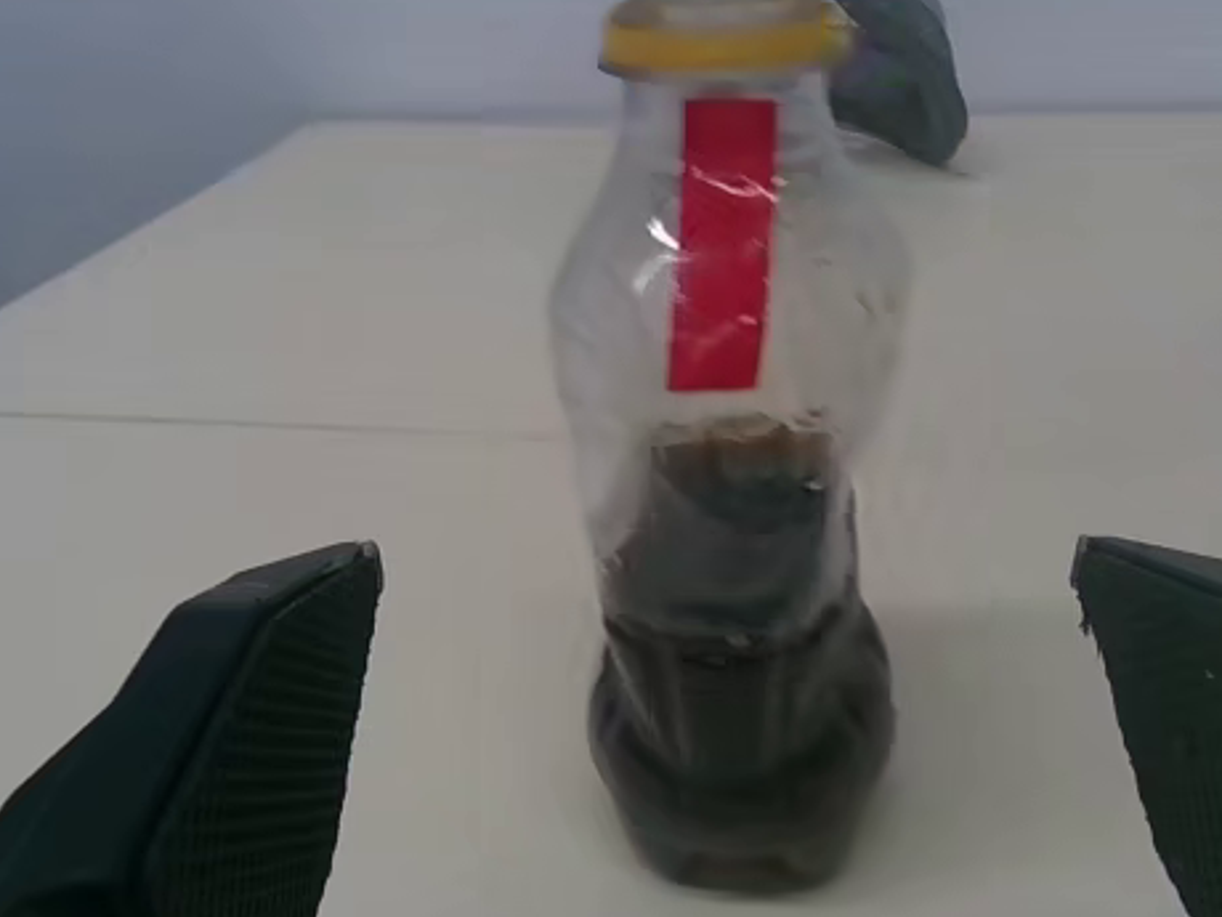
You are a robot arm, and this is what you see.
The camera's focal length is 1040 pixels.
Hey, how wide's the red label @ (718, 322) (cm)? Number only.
1.2

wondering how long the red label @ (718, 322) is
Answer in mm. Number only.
37

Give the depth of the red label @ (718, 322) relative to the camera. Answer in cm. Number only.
13.8

